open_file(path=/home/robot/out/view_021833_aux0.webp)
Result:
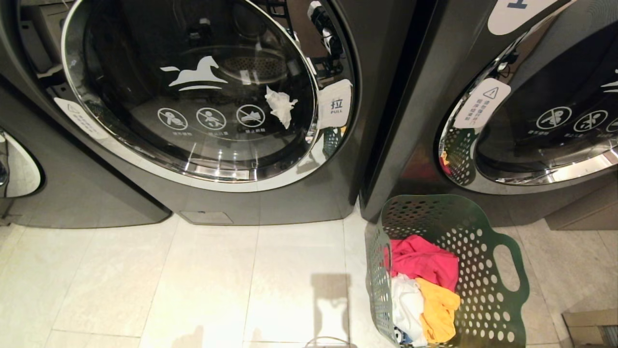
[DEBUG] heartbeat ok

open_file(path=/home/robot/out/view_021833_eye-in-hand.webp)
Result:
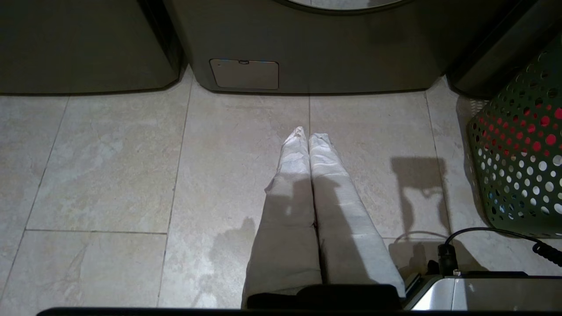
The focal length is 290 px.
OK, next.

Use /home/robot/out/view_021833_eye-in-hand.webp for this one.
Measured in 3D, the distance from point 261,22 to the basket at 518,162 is 58 centimeters.
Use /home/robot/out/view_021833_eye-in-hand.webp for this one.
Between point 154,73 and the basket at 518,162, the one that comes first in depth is the basket at 518,162.
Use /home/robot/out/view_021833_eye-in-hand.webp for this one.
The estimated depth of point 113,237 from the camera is 66 centimeters.
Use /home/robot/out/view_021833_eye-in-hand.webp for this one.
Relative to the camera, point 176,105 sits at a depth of 79 centimeters.
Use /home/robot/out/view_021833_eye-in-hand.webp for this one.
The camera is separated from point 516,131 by 58 centimeters.
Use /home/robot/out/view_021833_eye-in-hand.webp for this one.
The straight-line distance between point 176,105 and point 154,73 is 10 centimeters.
